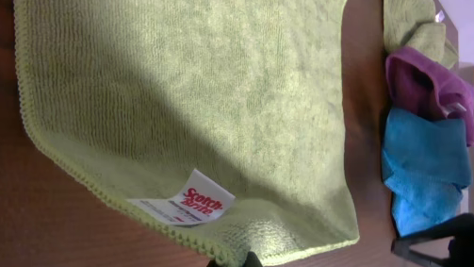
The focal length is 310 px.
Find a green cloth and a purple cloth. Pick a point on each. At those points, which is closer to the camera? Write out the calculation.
Green cloth: pixel (180, 79), depth ≈ 19.2 cm
Purple cloth: pixel (430, 91), depth ≈ 40.5 cm
Comparison: 19.2 < 40.5
Closer: green cloth
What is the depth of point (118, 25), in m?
0.165
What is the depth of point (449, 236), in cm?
28.0
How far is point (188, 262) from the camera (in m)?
0.201
